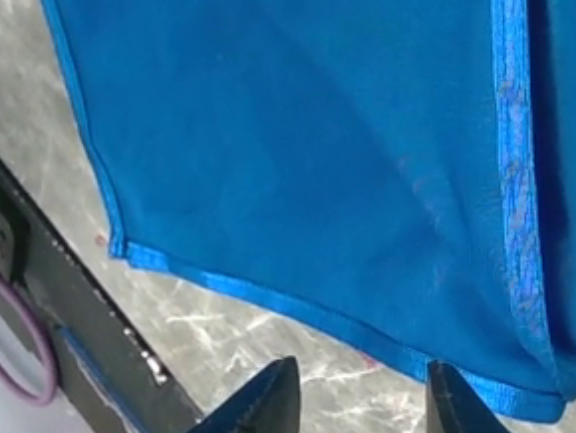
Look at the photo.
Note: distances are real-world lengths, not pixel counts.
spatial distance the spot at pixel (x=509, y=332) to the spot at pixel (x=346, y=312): 75 mm
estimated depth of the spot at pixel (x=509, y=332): 202 mm
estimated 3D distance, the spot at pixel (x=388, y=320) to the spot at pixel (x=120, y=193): 155 mm
